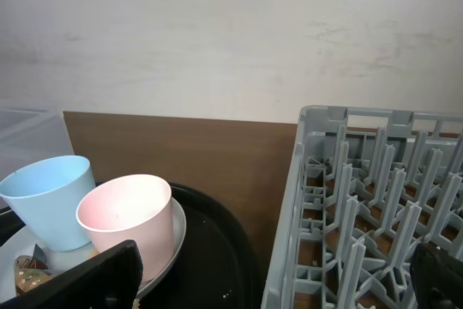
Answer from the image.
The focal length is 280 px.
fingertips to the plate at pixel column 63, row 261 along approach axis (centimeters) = 14.4
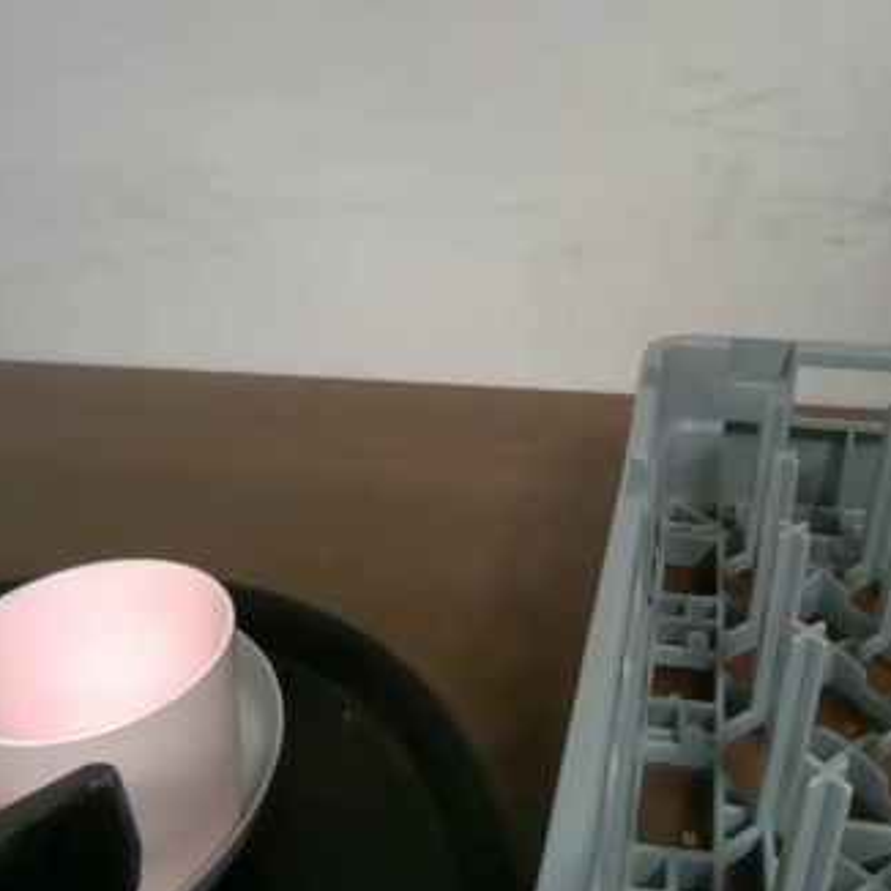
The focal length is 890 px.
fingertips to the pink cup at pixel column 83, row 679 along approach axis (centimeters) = 15.4
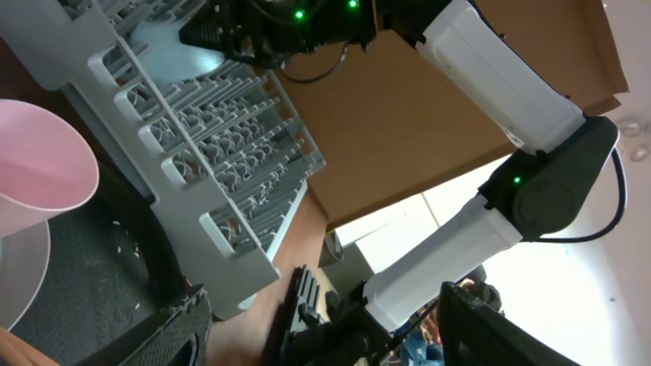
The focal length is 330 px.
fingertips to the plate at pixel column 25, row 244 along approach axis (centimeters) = 13.1
